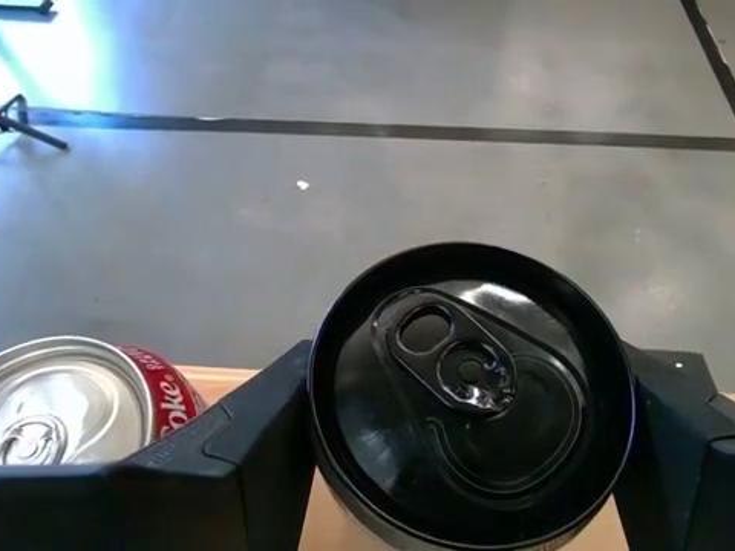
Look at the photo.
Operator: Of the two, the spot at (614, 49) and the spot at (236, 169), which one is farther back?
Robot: The spot at (614, 49)
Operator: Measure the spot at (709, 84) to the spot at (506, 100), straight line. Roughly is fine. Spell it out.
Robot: Eighty-five centimetres
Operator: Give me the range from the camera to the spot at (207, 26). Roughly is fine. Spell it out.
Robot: Two hundred twenty-nine centimetres
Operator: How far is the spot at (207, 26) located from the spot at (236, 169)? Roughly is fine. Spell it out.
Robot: Ninety-five centimetres
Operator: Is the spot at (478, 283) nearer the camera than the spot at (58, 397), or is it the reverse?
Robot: The spot at (478, 283)
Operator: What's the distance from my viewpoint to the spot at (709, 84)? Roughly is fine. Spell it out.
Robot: One hundred ninety-two centimetres
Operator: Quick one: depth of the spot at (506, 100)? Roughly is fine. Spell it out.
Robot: One hundred ninety-two centimetres
